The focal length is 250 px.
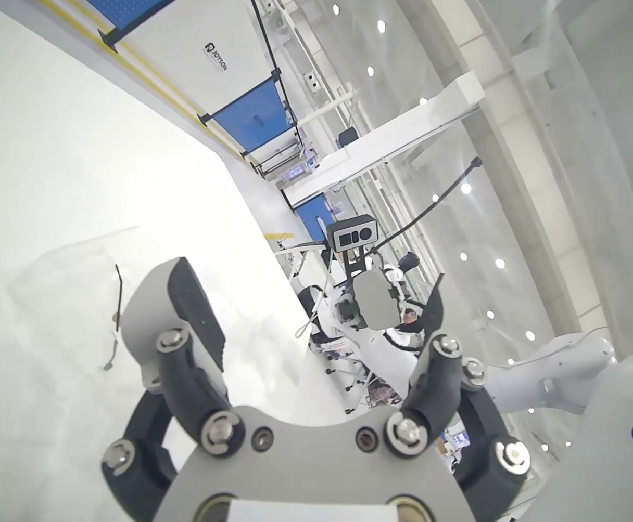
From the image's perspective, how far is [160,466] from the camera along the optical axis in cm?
6.5

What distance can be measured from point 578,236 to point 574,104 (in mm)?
1739

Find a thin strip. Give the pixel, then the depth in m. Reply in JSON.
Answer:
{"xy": [120, 294], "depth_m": 0.215}

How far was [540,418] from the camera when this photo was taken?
13.591 ft

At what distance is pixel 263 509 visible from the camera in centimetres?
4.4

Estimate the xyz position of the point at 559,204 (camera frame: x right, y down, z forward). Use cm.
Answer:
(325.4, -76.0, 317.8)

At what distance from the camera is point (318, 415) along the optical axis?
7.930 ft

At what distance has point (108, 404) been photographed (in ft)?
0.526

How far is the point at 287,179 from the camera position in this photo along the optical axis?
4.806 metres

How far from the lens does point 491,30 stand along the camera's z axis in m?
2.845

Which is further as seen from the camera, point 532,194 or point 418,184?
point 418,184

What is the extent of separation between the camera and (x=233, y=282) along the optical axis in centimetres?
43.9

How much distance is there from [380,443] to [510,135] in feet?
14.170

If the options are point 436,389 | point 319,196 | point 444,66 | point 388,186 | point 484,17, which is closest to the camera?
point 436,389

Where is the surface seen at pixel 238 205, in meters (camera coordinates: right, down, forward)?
(-0.221, -0.158, 0.700)

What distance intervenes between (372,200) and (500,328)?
12.020 feet

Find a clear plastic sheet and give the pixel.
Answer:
[75, 265]

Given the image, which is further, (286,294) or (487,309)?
(487,309)

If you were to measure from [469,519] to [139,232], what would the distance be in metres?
0.346
